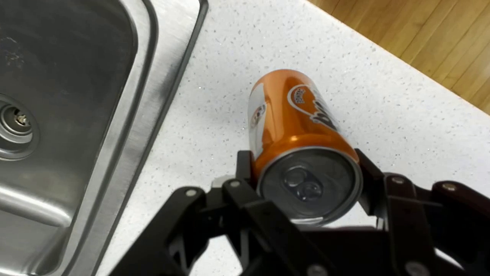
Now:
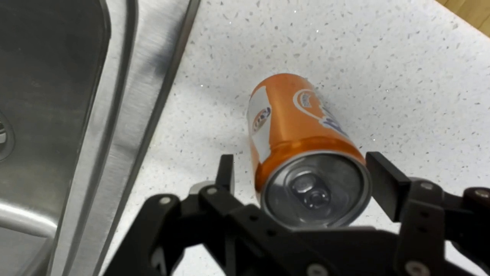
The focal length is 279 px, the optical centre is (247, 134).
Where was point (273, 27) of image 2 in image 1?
[250, 47]
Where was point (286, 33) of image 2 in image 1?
[259, 51]
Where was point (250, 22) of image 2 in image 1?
[234, 44]
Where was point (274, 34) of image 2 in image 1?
[250, 52]
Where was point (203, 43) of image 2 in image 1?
[201, 57]
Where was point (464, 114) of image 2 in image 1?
[390, 113]
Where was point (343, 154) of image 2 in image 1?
moved
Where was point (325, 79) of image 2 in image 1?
hidden
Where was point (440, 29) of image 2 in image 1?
[364, 52]
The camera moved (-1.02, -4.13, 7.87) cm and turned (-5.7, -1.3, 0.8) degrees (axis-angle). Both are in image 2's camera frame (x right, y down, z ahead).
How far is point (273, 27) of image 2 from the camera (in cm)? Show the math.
Match in image 1: (250, 47)
Lens distortion: small
Without the rotation = (250, 47) rotated by (5.7, 1.3, -0.8) degrees = (255, 15)
Parallax in x = 255 − 273 = -18 px
Pixels from centre = 255 − 247 = 8 px
Depth = (focal length × move right − pixels from centre × move ahead) ÷ parallax = (279 × (-1.02) − 8 × 7.87) ÷ (-18) = (-284.58 − 62.96) ÷ (-18) = -347.54 ÷ (-18) = 19.3 cm
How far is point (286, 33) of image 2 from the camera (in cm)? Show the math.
Match in image 1: (259, 51)
Lens distortion: small
Without the rotation = (259, 51) rotated by (5.7, 1.3, -0.8) degrees = (264, 19)
Parallax in x = 264 − 286 = -22 px
Pixels from centre = 264 − 247 = 17 px
Depth = (focal length × move right − pixels from centre × move ahead) ÷ parallax = (279 × (-1.02) − 17 × 7.87) ÷ (-22) = (-284.58 − 133.79) ÷ (-22) = -418.37 ÷ (-22) = 19.0 cm
